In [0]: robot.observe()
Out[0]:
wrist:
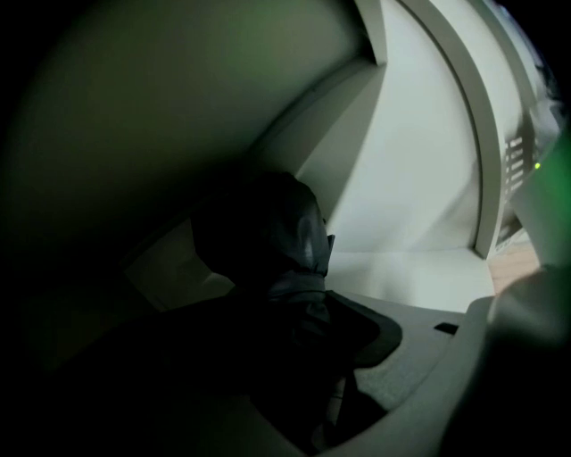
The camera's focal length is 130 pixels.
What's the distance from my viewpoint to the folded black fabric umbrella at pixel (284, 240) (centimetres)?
9.9 centimeters
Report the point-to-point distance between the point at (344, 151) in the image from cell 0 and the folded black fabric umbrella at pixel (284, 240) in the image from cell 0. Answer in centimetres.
10.8 centimeters
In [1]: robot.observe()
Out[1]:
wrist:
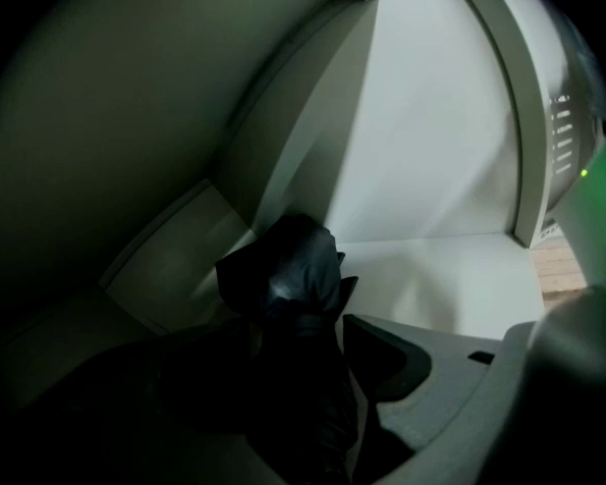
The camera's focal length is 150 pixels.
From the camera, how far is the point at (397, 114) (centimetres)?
7.9 centimeters
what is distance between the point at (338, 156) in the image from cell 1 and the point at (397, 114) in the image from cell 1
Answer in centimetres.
6.0 centimeters
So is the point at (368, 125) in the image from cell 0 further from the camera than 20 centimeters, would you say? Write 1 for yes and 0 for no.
0
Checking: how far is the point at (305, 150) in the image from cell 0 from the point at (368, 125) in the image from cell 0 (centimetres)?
7.3 centimeters
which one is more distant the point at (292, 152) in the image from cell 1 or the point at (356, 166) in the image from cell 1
the point at (292, 152) in the image from cell 1
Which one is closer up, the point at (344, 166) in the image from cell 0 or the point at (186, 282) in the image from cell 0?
the point at (344, 166) in the image from cell 0
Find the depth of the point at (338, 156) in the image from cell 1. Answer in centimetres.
12.8 centimeters
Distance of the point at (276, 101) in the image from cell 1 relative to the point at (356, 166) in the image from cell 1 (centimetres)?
9.6 centimeters
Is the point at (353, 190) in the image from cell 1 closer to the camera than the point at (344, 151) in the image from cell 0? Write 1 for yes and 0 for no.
0
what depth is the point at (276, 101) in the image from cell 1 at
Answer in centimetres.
11.1 centimeters
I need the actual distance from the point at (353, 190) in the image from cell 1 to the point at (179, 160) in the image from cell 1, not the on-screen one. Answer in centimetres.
20.3 centimeters
